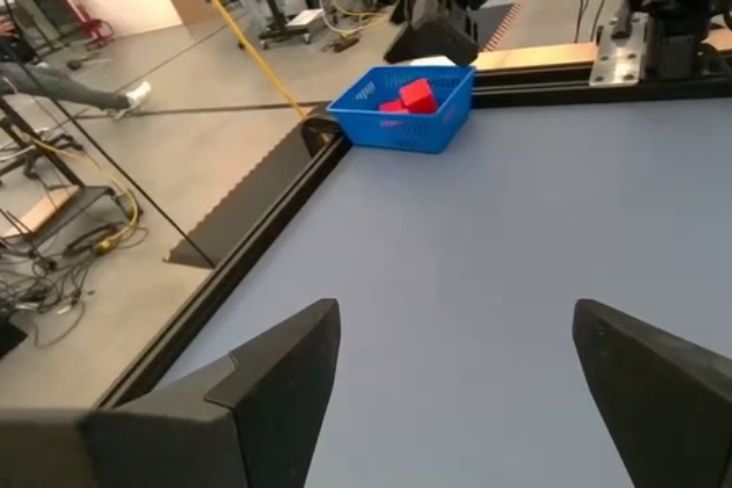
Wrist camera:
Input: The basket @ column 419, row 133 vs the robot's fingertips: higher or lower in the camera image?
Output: Higher.
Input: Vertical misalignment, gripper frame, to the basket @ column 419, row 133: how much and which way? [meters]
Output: 0.009 meters up.
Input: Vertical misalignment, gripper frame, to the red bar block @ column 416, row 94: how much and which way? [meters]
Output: 0.050 meters up.
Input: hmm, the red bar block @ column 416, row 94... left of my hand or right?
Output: Left.
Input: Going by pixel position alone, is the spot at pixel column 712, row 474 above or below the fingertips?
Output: Below.
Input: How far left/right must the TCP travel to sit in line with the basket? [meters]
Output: 0.010 meters to the left.
